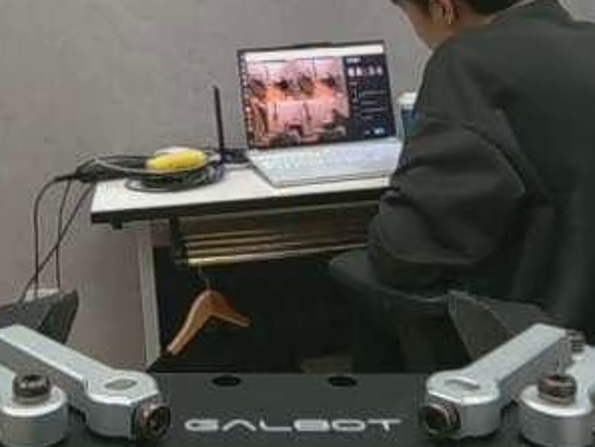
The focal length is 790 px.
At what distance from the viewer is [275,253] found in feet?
4.905

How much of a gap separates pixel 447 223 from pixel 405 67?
106.8 cm

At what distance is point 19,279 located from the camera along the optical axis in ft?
6.284

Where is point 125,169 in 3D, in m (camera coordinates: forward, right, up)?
(1.577, -0.351, 0.110)

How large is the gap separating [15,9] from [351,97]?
81.7 centimetres

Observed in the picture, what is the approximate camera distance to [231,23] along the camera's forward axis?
1.869 m

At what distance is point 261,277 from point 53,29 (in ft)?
2.624

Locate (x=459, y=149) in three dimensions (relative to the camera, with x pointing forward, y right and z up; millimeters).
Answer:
(999, 201, 95)

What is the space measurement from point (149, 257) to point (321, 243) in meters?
0.406

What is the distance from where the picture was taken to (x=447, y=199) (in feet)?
3.250

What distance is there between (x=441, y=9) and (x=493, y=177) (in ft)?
0.984

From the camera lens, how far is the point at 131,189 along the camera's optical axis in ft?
5.118

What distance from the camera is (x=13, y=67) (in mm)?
1792

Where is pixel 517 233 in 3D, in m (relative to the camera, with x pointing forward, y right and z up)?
(1.032, 0.277, -0.010)

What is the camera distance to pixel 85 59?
1.821 metres

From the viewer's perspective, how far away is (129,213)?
4.616 feet

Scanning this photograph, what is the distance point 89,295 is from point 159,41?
652 mm

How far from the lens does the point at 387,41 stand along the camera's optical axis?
1957mm
